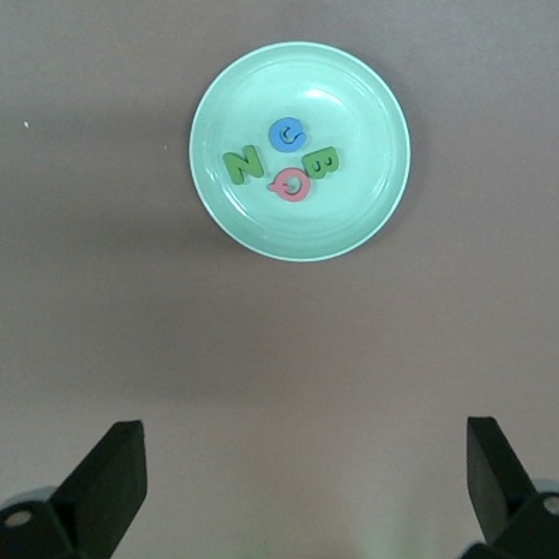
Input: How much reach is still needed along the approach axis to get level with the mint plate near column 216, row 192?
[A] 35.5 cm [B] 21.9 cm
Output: [A]
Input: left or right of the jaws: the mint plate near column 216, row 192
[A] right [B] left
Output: [B]
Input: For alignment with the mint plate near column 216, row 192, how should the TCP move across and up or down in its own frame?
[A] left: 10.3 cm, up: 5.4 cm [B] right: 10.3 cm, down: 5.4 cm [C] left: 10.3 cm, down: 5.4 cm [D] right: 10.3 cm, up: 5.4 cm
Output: [A]
